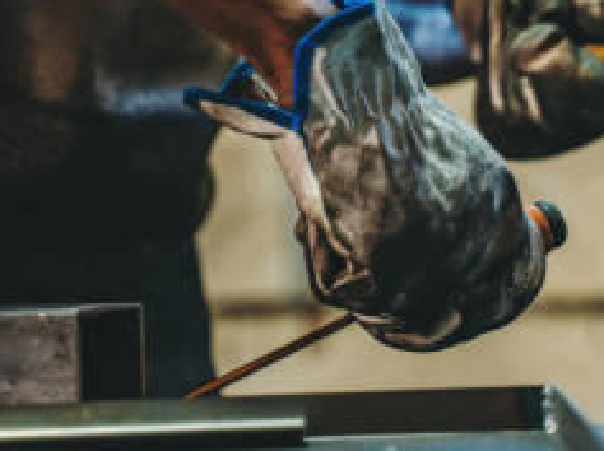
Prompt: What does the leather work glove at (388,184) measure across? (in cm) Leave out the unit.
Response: 10.5

